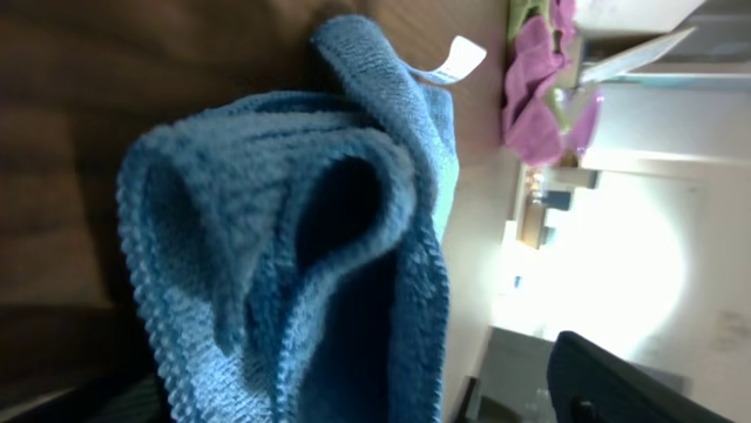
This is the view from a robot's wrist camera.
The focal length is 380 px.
The photo places the cloth at pixel [285, 193] at a depth of 0.066 m.
In the wrist view, the vertical jog that puts the tool tip in line with the cloth at pixel [285, 193] is 0.046 m up.
Compared with the jaws, the cloth at pixel [285, 193] is off to the left.
